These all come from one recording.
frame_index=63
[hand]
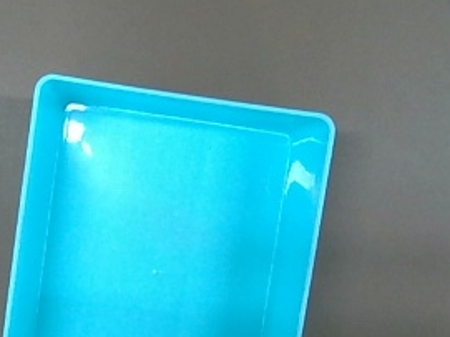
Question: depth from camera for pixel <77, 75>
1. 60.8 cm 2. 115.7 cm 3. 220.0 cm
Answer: 1. 60.8 cm

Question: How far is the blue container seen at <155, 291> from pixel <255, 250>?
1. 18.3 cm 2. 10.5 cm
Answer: 2. 10.5 cm

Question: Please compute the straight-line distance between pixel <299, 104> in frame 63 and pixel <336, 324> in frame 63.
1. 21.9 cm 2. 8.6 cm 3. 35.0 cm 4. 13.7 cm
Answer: 1. 21.9 cm

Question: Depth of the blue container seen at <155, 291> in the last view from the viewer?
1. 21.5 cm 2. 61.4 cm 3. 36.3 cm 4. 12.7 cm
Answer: 2. 61.4 cm

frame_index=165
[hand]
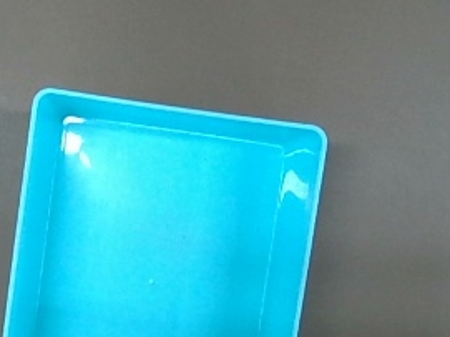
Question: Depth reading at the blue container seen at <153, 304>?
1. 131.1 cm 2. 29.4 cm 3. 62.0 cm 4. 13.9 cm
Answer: 3. 62.0 cm

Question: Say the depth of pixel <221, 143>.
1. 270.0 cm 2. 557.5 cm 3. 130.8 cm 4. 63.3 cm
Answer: 4. 63.3 cm

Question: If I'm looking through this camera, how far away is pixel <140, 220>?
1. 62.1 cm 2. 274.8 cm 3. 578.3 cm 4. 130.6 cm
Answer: 1. 62.1 cm

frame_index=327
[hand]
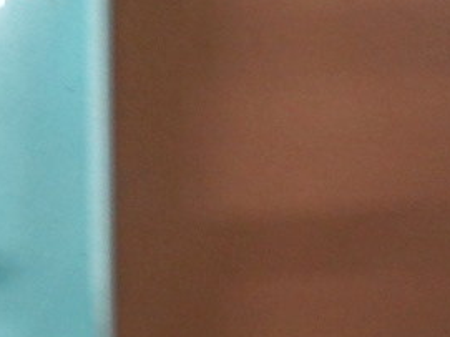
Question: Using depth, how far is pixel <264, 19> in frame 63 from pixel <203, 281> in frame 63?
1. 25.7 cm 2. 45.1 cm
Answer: 1. 25.7 cm

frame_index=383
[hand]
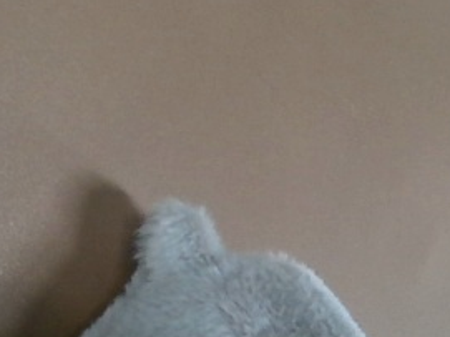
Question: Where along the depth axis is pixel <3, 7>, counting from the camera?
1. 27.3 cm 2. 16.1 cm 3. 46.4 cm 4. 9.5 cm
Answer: 2. 16.1 cm

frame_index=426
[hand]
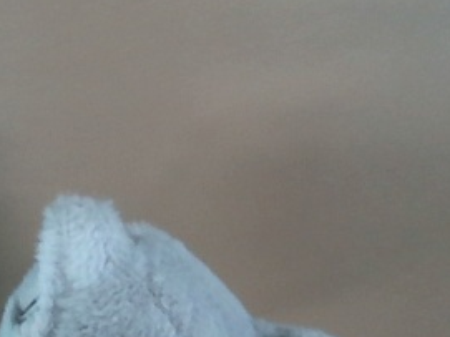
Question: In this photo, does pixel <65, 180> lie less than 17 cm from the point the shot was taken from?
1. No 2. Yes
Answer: 1. No

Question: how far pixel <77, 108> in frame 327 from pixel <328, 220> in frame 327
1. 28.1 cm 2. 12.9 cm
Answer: 2. 12.9 cm

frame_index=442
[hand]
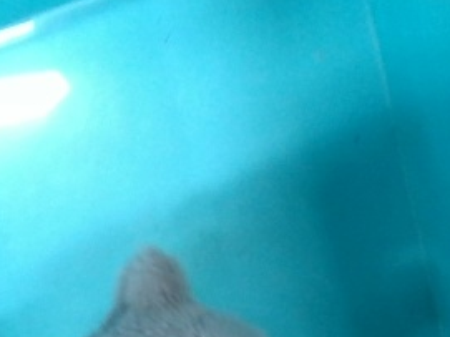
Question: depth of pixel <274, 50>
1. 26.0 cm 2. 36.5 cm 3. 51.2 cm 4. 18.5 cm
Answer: 1. 26.0 cm

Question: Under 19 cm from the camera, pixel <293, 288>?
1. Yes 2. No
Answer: 2. No

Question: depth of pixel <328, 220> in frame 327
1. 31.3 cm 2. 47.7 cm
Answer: 1. 31.3 cm

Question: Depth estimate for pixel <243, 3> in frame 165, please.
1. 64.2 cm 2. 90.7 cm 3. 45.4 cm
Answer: 1. 64.2 cm

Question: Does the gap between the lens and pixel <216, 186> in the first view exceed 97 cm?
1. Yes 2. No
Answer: 2. No

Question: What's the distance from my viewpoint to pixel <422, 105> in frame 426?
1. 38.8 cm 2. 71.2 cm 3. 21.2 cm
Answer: 1. 38.8 cm

